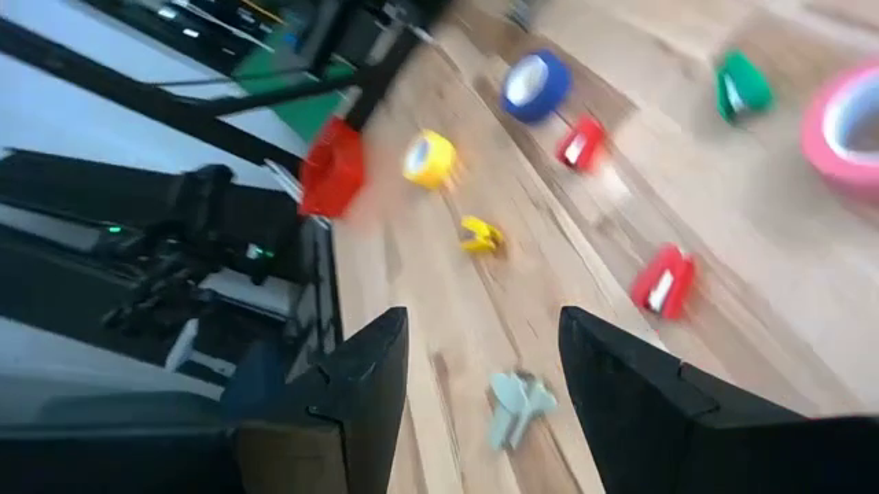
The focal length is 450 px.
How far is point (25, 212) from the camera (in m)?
1.96
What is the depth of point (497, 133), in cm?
44.1
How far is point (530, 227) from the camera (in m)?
0.37
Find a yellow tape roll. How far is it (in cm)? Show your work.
Pixel: (429, 159)
Endpoints: (418, 183), (442, 136)
Apparent size = sqrt((442 - 418)**2 + (183 - 136)**2) = 53 px
Actual size ~ 5.7 cm
Depth = focal length * actual size / apparent size = 450 * 5.7 / 53 = 48.4 cm
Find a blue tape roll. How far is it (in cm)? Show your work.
Pixel: (539, 76)
Endpoints: (509, 112), (561, 60)
Apparent size = sqrt((561 - 509)**2 + (112 - 60)**2) = 74 px
Actual size ~ 6.1 cm
Depth = focal length * actual size / apparent size = 450 * 6.1 / 74 = 37.1 cm
